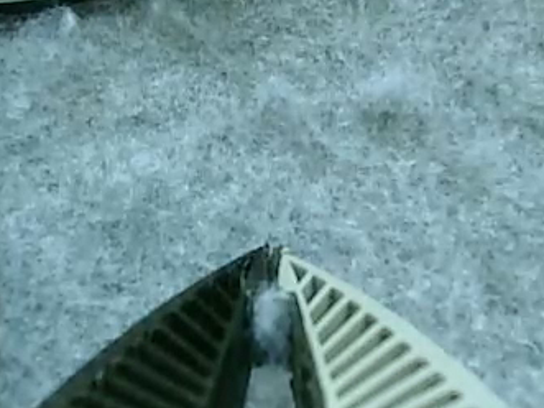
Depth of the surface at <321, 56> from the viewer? Approximately 153 millimetres
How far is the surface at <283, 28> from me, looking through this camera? Approximately 154 millimetres
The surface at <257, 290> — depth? Approximately 123 millimetres
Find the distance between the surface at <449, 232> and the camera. Approximately 148 millimetres
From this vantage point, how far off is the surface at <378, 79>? Approximately 151 millimetres
